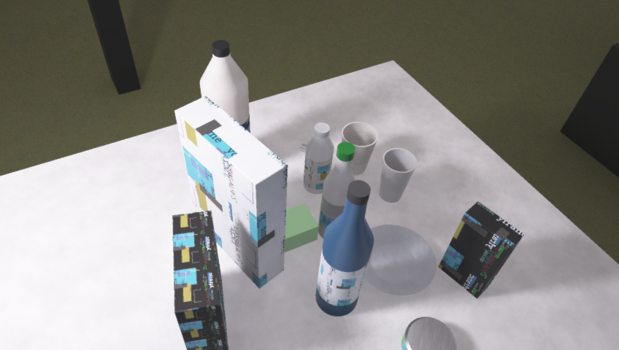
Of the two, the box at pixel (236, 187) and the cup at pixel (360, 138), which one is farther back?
the cup
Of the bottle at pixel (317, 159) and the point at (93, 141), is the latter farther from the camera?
yes
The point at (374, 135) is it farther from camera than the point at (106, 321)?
yes
